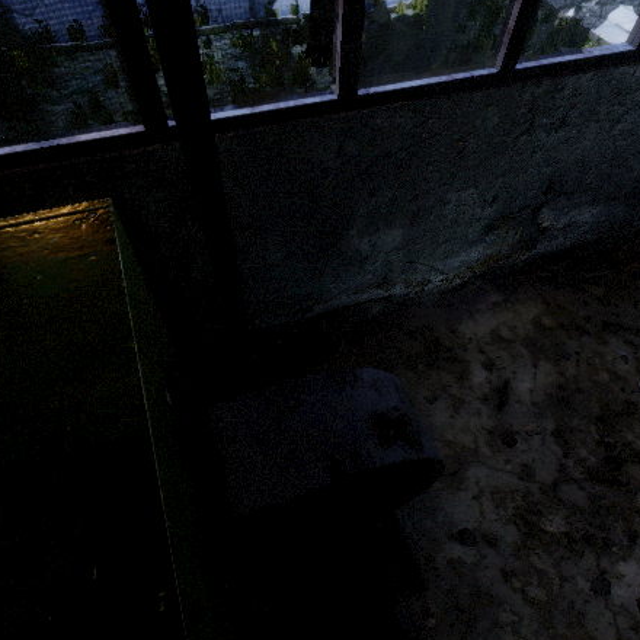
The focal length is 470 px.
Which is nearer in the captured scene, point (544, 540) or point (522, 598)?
point (522, 598)

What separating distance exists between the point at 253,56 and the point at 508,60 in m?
7.23

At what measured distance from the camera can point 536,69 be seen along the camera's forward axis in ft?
11.9

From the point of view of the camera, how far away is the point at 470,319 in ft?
18.1

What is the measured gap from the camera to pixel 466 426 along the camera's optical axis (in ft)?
15.4

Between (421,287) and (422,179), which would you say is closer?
(422,179)

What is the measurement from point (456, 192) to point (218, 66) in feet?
20.5

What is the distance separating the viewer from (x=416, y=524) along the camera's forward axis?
4.13 m

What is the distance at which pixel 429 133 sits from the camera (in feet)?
12.1

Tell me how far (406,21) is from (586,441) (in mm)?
10004

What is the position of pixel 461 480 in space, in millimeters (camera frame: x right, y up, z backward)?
(1363, -1537, -4371)

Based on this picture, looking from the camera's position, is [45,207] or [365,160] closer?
[45,207]

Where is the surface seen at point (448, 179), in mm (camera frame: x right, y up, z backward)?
(1160, 1250, -4167)

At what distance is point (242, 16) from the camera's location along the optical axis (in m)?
10.5

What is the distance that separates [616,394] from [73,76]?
10141mm

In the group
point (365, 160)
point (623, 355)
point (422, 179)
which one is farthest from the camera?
point (623, 355)

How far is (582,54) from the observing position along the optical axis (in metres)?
3.72

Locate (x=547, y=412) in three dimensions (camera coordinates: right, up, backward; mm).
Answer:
(2404, -975, -4814)

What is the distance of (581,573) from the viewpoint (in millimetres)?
3906

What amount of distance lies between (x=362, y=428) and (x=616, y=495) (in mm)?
3229

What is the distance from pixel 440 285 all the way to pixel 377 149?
90.6 inches

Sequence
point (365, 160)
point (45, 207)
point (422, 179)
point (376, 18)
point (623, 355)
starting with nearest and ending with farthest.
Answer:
point (45, 207)
point (365, 160)
point (422, 179)
point (623, 355)
point (376, 18)

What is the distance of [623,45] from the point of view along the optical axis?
12.6ft
